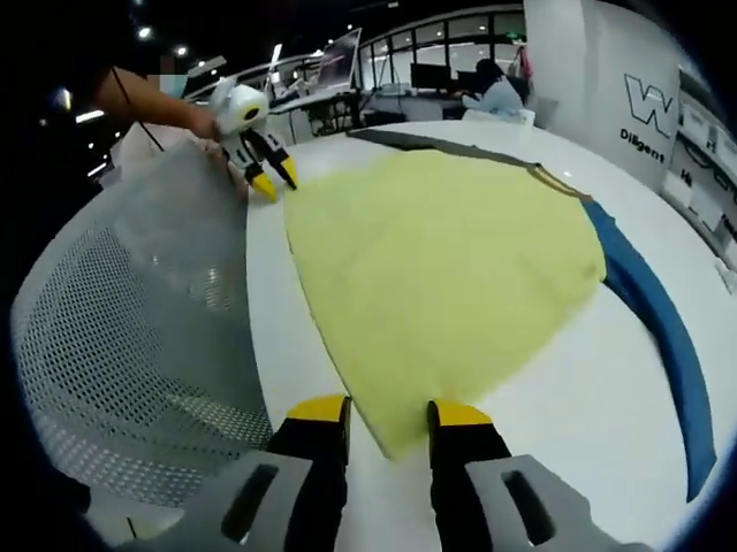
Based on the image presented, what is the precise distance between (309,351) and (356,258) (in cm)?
8.8

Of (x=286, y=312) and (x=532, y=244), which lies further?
(x=532, y=244)

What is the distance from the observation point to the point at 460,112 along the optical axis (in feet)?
5.579

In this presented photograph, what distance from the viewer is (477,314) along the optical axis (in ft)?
0.506

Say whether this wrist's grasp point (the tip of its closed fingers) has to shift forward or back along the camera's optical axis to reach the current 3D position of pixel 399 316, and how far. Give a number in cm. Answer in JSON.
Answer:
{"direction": "forward", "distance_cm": 3.1}

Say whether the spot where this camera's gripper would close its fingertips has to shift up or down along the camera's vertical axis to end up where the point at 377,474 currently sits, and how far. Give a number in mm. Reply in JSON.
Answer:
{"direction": "down", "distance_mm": 37}

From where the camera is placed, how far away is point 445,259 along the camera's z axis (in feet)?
0.632

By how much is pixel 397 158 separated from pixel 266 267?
0.954 feet

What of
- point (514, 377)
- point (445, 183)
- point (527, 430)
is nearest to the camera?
point (527, 430)

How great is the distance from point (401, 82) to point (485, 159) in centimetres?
578.8

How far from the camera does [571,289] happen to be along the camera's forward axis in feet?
0.520

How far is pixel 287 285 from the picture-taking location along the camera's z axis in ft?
0.618

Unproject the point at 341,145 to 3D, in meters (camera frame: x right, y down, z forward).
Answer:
(-0.091, -0.323, 0.479)

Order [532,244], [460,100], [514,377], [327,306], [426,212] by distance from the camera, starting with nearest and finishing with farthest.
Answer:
[514,377] < [327,306] < [532,244] < [426,212] < [460,100]

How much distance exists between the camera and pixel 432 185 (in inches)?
11.25

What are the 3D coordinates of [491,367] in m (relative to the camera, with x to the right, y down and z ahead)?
(0.064, 0.047, 0.128)

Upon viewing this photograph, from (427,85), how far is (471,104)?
956 mm

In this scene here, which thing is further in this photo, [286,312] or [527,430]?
[286,312]

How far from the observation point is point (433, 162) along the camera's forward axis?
1.127ft

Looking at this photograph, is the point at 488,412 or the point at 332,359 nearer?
the point at 488,412

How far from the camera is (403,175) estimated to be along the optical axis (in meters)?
0.314

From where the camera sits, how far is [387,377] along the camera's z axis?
0.131 metres

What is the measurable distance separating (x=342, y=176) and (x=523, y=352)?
0.325m

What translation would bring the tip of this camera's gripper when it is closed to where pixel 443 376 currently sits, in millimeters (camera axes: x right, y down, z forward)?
(24, -5, 1)

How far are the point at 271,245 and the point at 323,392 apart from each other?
0.545 feet

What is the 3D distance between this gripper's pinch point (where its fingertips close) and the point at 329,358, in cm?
4.7

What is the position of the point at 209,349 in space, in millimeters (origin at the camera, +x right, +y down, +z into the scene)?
(-125, 45, 141)
